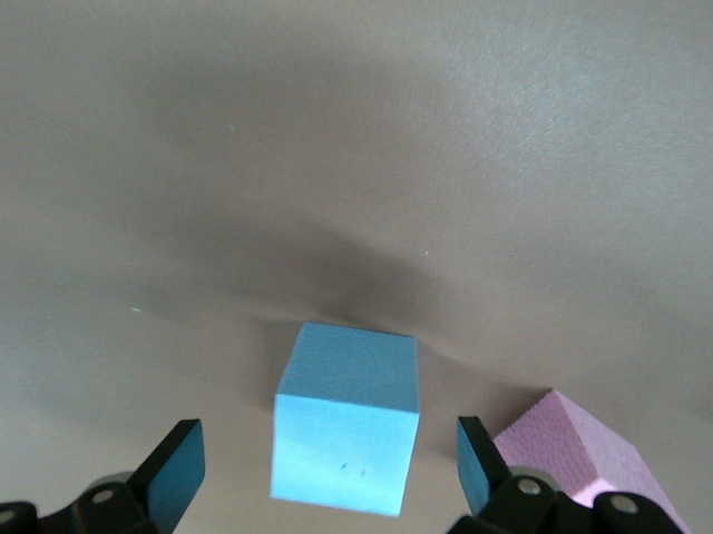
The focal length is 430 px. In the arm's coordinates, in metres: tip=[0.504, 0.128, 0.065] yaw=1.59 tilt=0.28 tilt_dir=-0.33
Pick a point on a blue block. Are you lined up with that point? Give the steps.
Blue block: pixel (348, 394)
Where the gripper would land: (335, 405)
Gap right in the image ≈ 0.005 m
Gap up in the image ≈ 0.002 m
Image right, in the arm's axes = (cos(yaw), sin(yaw)) = (cos(1.59), sin(1.59)) = (-0.019, 1.000)
Image up, in the arm's axes = (-sin(yaw), cos(yaw)) = (-1.000, -0.019)
Move = gap right × image right + gap up × image up = 0.005 × (-0.019, 1.000) + 0.002 × (-1.000, -0.019) = (-0.002, 0.005) m
Goal = tip + move = (0.504, 0.128) + (-0.002, 0.005) = (0.502, 0.133) m
Distance to move = √((-0.002)² + 0.005²) = 0.005 m
Lined up (within 0.02 m)? 0.005 < 0.02, so yes
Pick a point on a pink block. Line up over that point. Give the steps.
Pink block: pixel (560, 439)
Where the gripper would land: (335, 405)
Gap right in the image ≈ 0.104 m
Gap up in the image ≈ -0.037 m
Image right, in the arm's axes = (cos(yaw), sin(yaw)) = (cos(1.59), sin(1.59)) = (-0.019, 1.000)
Image up, in the arm's axes = (-sin(yaw), cos(yaw)) = (-1.000, -0.019)
Move = gap right × image right + gap up × image up = 0.104 × (-0.019, 1.000) + (-0.037) × (-1.000, -0.019) = (0.035, 0.105) m
Goal = tip + move = (0.504, 0.128) + (0.035, 0.105) = (0.539, 0.233) m
Distance to move = √(0.035² + 0.105²) = 0.111 m
Lined up to begin with (within 0.02 m)? 0.111 ≥ 0.02, so no
